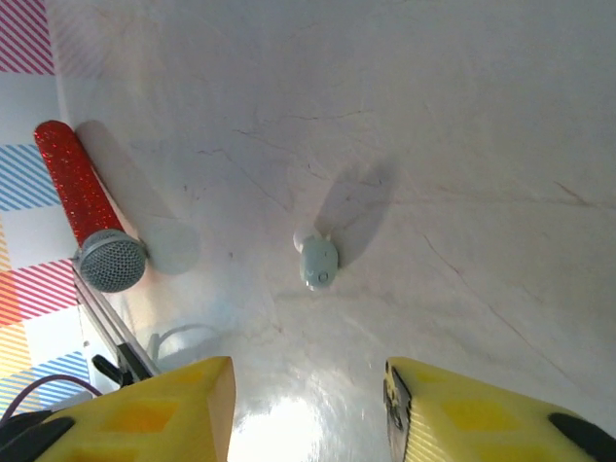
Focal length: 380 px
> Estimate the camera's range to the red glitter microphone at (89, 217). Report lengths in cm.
32.5 centimeters
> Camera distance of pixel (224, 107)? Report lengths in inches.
7.9 inches
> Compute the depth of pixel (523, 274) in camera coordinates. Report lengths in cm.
10.9 centimeters
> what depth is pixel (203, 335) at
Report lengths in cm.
27.6 centimeters
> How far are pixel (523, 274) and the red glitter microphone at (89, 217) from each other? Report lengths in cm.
33.2 centimeters
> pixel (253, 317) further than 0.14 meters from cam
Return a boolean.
true
